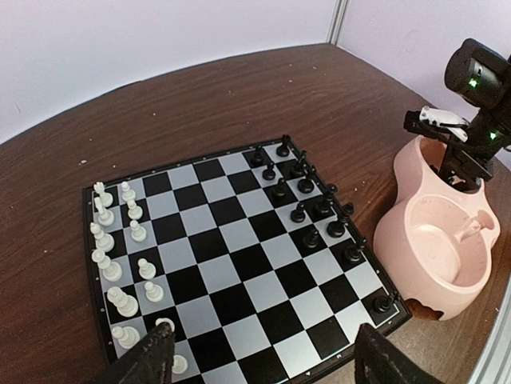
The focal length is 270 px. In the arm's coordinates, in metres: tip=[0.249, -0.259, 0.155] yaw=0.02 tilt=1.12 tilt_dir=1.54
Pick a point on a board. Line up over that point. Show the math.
Board: pixel (265, 308)
Going straight down, the gripper lands at: (248, 364)
Error right in the picture ≈ 0.013 m
Error up in the picture ≈ 0.050 m
Picture right, in the arm's axes = (cos(yaw), sin(yaw)) = (cos(0.02), sin(0.02)) = (1.000, 0.020)
Picture up, in the arm's axes = (-sin(yaw), cos(yaw)) = (-0.020, 1.000)
Move = error right · picture right + error up · picture up = 0.013 · (1.000, 0.020) + 0.050 · (-0.020, 1.000) = (0.012, 0.050) m
New position = tip + move = (0.249, -0.259) + (0.012, 0.050) = (0.261, -0.209) m
Distance to move = √(0.012² + 0.050²) = 0.051 m
Lined up to begin with (within 0.02 m)? 0.051 ≥ 0.02, so no
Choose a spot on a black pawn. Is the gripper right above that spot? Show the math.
Black pawn: pixel (297, 214)
Going straight down, the gripper lands at: (248, 364)
Error right in the picture ≈ 0.045 m
Error up in the picture ≈ 0.149 m
Picture right, in the arm's axes = (cos(yaw), sin(yaw)) = (cos(0.02), sin(0.02)) = (1.000, 0.020)
Picture up, in the arm's axes = (-sin(yaw), cos(yaw)) = (-0.020, 1.000)
Move = error right · picture right + error up · picture up = 0.045 · (1.000, 0.020) + 0.149 · (-0.020, 1.000) = (0.042, 0.150) m
New position = tip + move = (0.249, -0.259) + (0.042, 0.150) = (0.291, -0.109) m
Distance to move = √(0.042² + 0.150²) = 0.156 m
Lined up (within 0.02 m)? 0.156 ≥ 0.02, so no
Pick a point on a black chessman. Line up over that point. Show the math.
Black chessman: pixel (283, 151)
Going straight down, the gripper lands at: (248, 364)
Error right in the picture ≈ 0.034 m
Error up in the picture ≈ 0.246 m
Picture right, in the arm's axes = (cos(yaw), sin(yaw)) = (cos(0.02), sin(0.02)) = (1.000, 0.020)
Picture up, in the arm's axes = (-sin(yaw), cos(yaw)) = (-0.020, 1.000)
Move = error right · picture right + error up · picture up = 0.034 · (1.000, 0.020) + 0.246 · (-0.020, 1.000) = (0.029, 0.247) m
New position = tip + move = (0.249, -0.259) + (0.029, 0.247) = (0.278, -0.012) m
Distance to move = √(0.029² + 0.247²) = 0.249 m
Lined up to begin with (within 0.02 m)? 0.249 ≥ 0.02, so no
